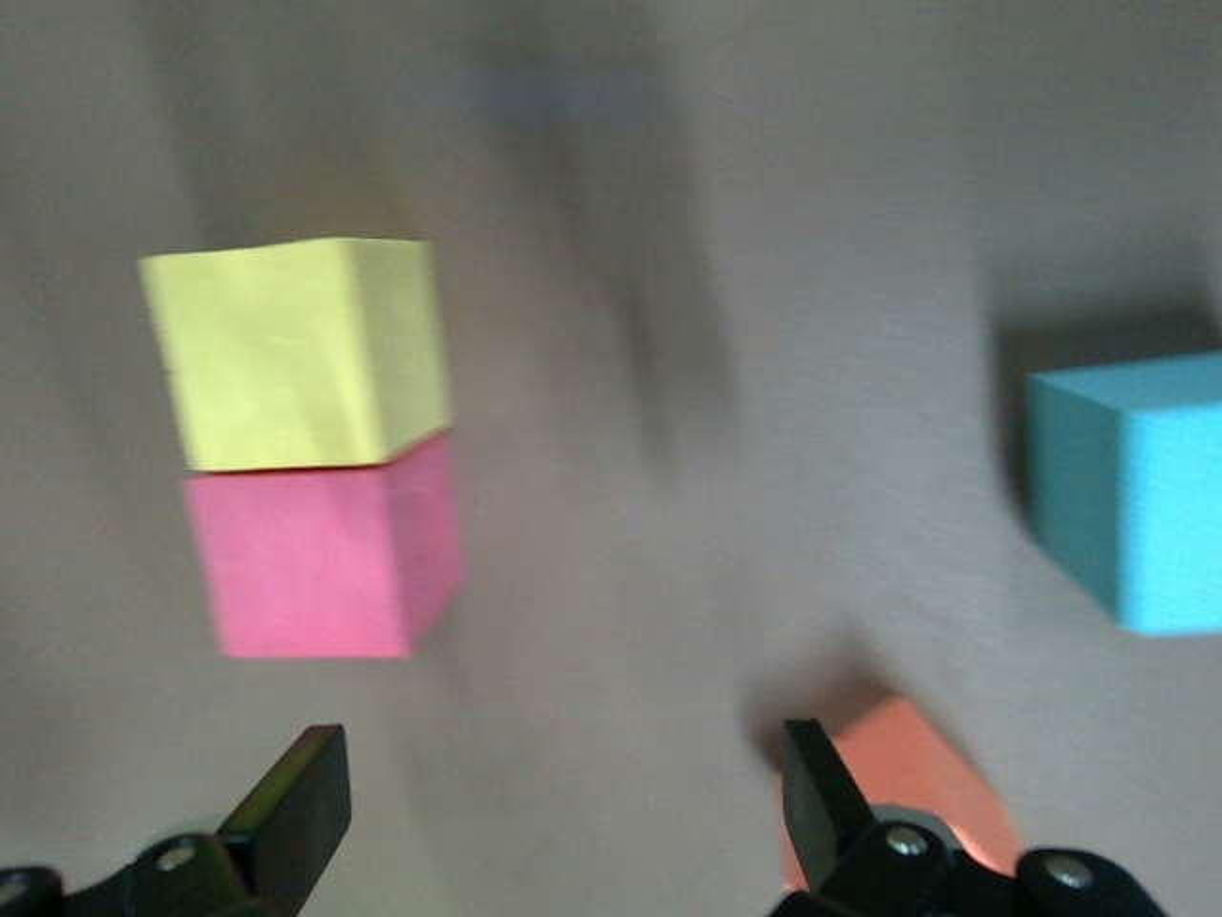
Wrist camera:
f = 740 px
Judging by the image, how wide do you think the pink block @ (329,562) is (centimetres)?
8.1
Compared to 20 centimetres, is the yellow cube wider? Reply YES or NO.
NO
Farther one, the blue block @ (1127,434) or the pink block @ (329,562)?
pink block
the depth at the yellow cube (centimetres)?
20.4
